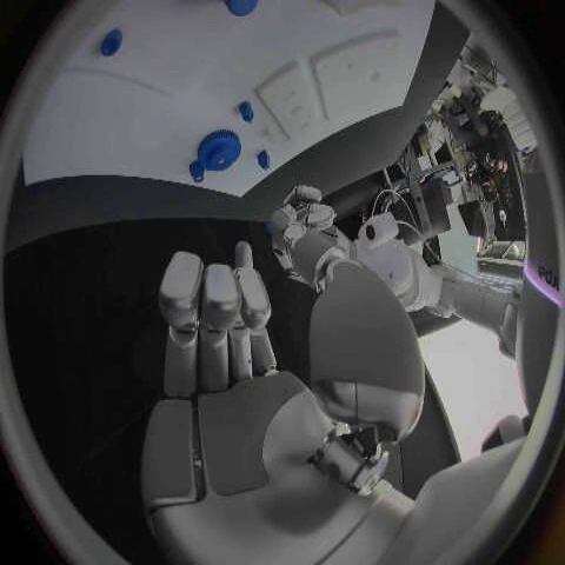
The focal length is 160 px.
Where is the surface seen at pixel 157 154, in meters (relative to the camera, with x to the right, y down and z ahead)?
(-0.148, -0.125, 0.136)

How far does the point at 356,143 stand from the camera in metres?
0.301

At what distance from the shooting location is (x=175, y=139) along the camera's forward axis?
13.5cm

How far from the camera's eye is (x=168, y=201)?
0.796 feet

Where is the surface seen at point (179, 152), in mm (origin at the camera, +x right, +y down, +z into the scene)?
(-127, -134, 155)

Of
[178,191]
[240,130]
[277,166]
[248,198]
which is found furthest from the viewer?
[248,198]

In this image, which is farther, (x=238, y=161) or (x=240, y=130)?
(x=238, y=161)

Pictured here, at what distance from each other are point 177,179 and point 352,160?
0.460 meters

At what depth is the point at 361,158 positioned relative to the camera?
0.389m

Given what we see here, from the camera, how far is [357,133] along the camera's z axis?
0.262 m

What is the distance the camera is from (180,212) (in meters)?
0.299

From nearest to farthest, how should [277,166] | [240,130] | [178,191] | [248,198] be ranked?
[240,130]
[178,191]
[277,166]
[248,198]

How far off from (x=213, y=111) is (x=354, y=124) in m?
0.261

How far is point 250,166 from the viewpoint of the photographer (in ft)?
0.874

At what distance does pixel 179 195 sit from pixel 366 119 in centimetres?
37.8

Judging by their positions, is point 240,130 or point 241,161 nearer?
point 240,130

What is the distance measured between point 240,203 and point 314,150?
0.226 metres

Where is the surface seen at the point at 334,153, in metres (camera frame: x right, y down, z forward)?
(0.141, -0.257, 0.332)

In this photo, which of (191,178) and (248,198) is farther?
(248,198)

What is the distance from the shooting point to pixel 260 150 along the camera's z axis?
9.16 inches

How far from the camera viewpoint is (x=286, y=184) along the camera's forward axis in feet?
1.368

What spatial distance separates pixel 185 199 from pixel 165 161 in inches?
4.70

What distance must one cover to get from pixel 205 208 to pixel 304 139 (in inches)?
10.13
